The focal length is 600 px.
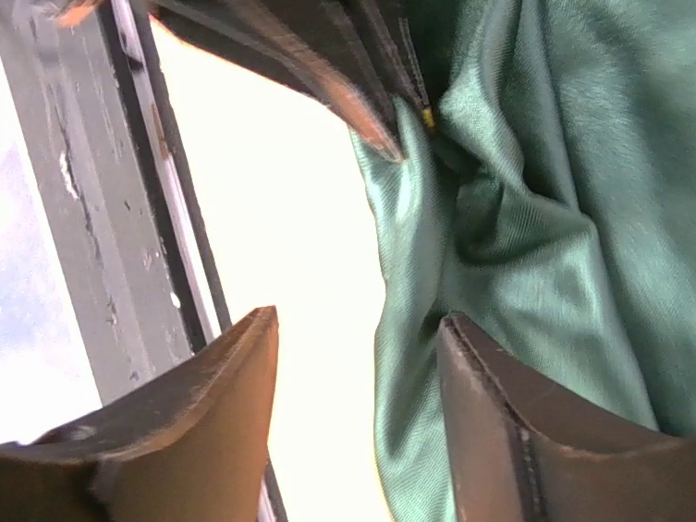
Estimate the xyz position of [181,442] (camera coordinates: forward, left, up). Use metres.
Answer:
(0.074, 0.020, -0.022)

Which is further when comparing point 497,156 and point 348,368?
point 348,368

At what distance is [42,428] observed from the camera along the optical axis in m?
0.46

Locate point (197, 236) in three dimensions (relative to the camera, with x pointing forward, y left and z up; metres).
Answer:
(0.298, 0.075, 0.012)

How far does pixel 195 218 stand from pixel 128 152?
5.1cm

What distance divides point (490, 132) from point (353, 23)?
0.151 ft

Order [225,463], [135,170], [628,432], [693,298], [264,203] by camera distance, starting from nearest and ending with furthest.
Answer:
[628,432] → [225,463] → [693,298] → [264,203] → [135,170]

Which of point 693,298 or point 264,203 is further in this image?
point 264,203

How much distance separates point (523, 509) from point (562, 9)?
129mm

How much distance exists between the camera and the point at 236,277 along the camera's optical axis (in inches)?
10.62

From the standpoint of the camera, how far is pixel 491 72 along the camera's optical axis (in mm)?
156

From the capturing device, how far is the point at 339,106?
0.531 ft

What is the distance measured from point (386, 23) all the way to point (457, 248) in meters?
0.07

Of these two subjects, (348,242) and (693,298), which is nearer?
(693,298)

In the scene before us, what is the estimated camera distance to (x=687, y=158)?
0.459ft

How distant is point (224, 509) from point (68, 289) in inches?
12.77

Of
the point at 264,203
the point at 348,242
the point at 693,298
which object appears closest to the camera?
the point at 693,298

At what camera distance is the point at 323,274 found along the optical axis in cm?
23.2

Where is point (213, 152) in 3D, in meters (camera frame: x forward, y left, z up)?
(0.261, 0.058, 0.047)

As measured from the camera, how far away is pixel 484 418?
0.09 meters

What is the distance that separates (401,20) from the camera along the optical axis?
142mm

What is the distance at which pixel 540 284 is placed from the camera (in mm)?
164

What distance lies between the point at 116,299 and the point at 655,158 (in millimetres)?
288
